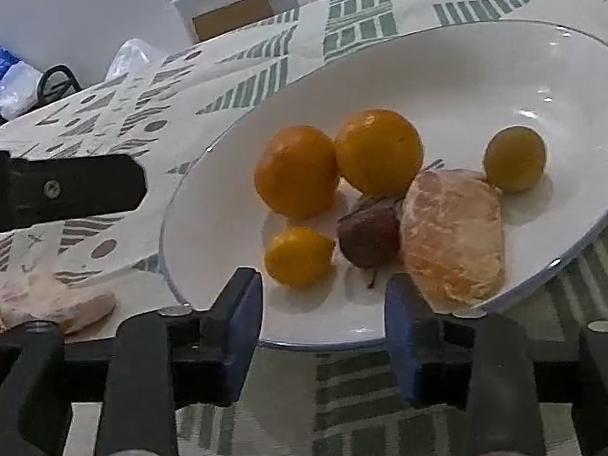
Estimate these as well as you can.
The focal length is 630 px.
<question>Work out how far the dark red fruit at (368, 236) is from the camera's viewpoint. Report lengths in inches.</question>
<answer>9 in</answer>
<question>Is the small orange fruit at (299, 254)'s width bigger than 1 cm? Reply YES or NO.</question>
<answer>YES</answer>
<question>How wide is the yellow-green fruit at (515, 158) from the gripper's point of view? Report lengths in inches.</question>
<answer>1 in</answer>
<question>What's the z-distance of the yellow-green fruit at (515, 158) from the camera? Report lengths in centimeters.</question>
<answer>24 cm</answer>
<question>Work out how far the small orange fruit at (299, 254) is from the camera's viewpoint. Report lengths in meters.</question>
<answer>0.24 m</answer>
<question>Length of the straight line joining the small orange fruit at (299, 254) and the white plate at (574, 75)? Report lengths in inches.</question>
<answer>6 in</answer>
